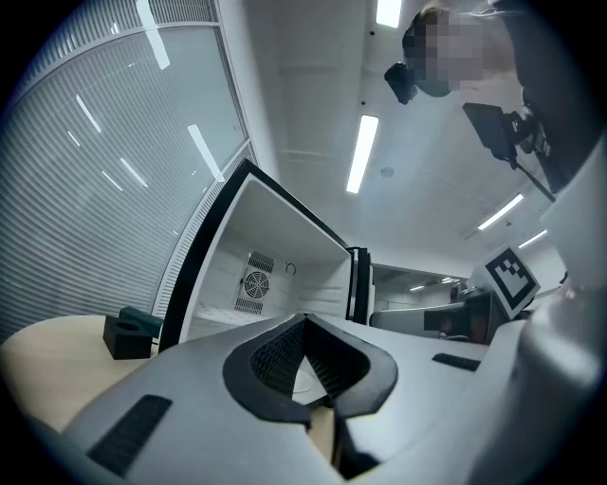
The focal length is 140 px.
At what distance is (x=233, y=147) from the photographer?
1075 mm

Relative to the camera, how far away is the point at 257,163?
1.51 m

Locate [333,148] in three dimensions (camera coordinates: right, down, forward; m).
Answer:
(0.448, -1.518, 1.980)

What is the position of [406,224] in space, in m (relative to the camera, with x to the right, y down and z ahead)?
(2.135, -0.437, 2.637)

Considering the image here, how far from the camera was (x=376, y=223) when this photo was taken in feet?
9.36

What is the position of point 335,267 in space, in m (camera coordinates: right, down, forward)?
(0.101, 0.076, 0.467)

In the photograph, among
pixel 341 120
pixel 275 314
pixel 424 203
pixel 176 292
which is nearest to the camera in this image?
pixel 176 292

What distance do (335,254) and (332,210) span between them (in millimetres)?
2684

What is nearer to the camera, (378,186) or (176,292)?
(176,292)

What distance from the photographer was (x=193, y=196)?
79.9 centimetres

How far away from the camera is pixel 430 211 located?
226.2 centimetres

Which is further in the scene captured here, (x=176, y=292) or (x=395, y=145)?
(x=395, y=145)

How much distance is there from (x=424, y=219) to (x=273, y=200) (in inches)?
131.23

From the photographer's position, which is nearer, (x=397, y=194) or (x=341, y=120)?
(x=341, y=120)

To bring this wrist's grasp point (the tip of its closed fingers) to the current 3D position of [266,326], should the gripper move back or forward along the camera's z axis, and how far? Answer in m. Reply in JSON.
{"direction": "back", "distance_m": 0.027}

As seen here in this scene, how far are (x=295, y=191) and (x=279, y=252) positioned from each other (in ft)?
8.52

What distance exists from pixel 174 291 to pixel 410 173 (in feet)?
9.26

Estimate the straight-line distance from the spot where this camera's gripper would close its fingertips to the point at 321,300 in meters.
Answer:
0.36

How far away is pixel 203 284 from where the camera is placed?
310mm

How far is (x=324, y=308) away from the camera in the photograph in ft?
1.39

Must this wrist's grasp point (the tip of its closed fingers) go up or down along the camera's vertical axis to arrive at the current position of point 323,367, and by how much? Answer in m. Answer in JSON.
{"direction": "down", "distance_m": 0.028}

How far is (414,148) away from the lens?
1.57m

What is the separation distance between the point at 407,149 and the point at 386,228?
65.76 inches

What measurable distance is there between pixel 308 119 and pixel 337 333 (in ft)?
8.28

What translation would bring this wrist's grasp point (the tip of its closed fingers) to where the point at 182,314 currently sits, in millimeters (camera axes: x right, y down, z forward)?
(-151, 28, 18)

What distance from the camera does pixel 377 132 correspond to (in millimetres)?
1590

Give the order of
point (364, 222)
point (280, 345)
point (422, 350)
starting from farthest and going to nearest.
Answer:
point (364, 222)
point (280, 345)
point (422, 350)
